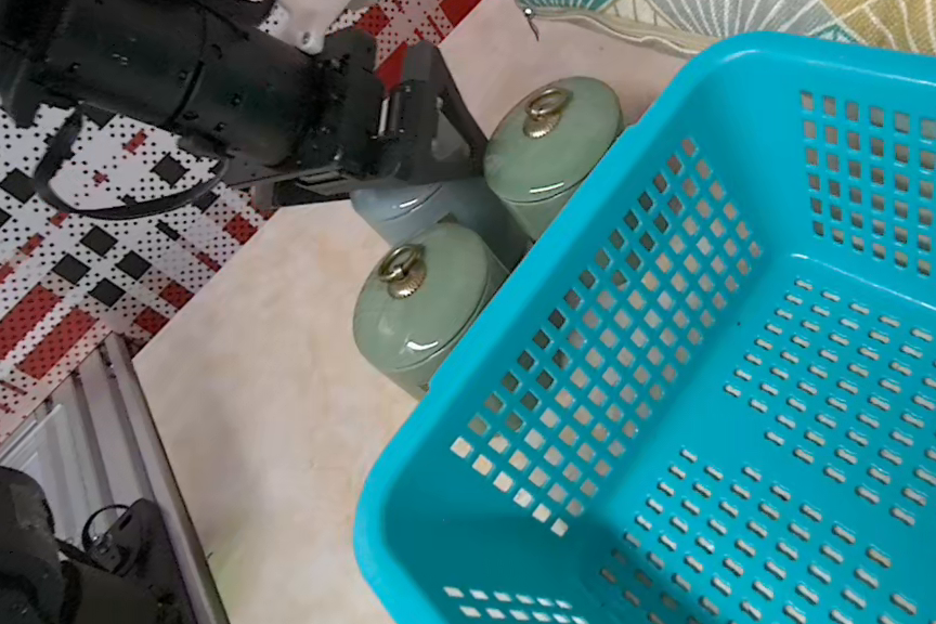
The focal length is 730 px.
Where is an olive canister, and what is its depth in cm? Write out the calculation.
Pixel: (431, 284)
Edges: (375, 366), (469, 230)
Apparent span = sqrt((469 - 375)^2 + (366 - 230)^2) = 165 px
Physical span ≈ 7.8 cm
Depth = focal length * physical span / apparent span = 730 * 7.8 / 165 = 34.5 cm
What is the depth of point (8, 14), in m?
0.25
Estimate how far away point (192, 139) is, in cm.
32.5
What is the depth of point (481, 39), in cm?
64.2
